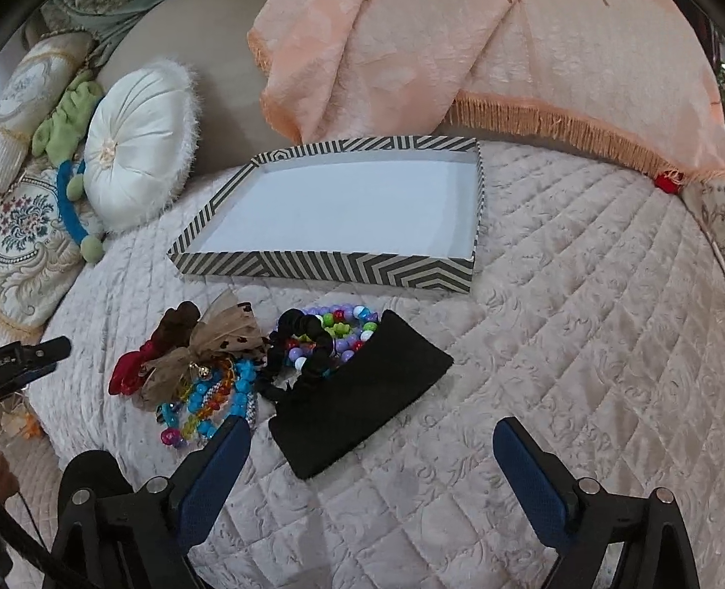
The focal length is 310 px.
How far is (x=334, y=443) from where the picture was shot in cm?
14.7

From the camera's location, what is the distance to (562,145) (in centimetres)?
35.8

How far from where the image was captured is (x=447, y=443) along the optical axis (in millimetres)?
159

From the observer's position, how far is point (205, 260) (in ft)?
0.96

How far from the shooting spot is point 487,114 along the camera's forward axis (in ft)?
1.18

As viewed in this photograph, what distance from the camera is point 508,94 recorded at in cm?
32.6

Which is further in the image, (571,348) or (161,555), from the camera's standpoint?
(571,348)

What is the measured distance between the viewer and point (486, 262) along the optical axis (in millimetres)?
245

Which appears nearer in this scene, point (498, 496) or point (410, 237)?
point (498, 496)

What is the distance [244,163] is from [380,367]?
0.60m

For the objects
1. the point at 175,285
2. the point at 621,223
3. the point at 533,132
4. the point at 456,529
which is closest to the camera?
the point at 456,529

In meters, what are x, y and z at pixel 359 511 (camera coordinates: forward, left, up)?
(0.142, 0.002, -0.120)

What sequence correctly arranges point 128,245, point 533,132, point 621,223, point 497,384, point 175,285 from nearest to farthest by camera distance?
point 497,384, point 621,223, point 175,285, point 533,132, point 128,245

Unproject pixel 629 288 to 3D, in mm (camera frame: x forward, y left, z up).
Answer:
(196, -233, 15)

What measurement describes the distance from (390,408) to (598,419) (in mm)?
137

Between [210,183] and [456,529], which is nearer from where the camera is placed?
[456,529]

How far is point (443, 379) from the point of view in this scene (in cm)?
18.7

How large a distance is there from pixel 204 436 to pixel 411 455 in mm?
147

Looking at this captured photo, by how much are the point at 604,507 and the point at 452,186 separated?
0.33 m

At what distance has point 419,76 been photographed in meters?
0.35

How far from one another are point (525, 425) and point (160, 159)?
64.2 cm

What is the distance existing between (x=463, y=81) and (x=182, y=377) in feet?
1.54

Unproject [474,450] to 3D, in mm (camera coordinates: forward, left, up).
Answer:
(152, -65, -88)
